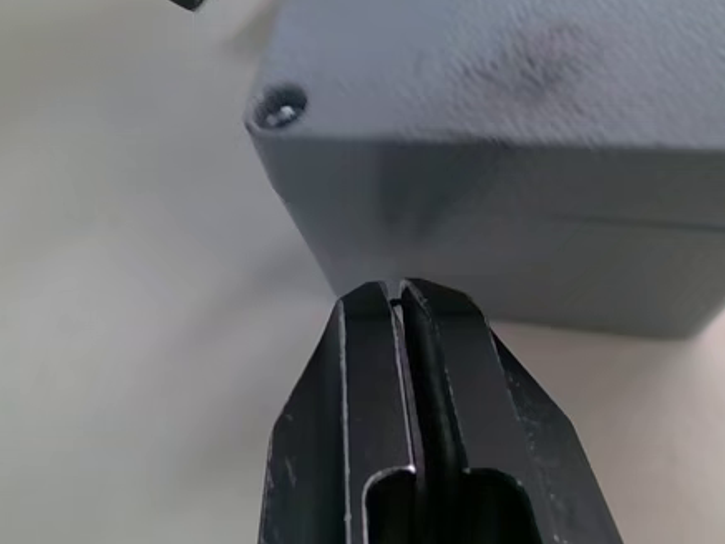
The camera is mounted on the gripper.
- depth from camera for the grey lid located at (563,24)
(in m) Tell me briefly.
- Somewhere near 0.078m.
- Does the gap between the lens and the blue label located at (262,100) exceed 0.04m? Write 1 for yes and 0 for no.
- The camera can't see the blue label from here.
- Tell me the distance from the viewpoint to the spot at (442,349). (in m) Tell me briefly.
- Approximately 0.078m.
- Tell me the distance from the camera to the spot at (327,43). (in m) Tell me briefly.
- I'd estimate 0.085m.
